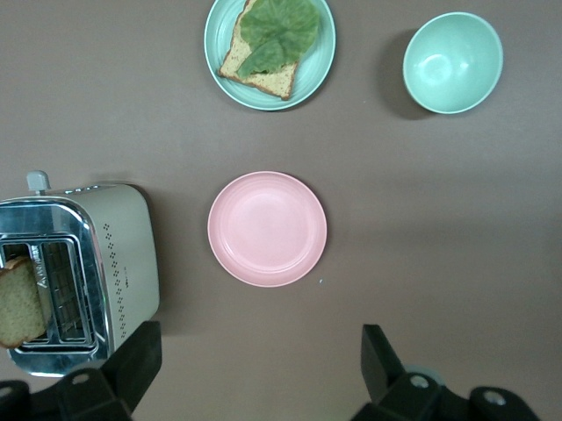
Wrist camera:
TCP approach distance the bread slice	26 cm.
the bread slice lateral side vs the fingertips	Left.
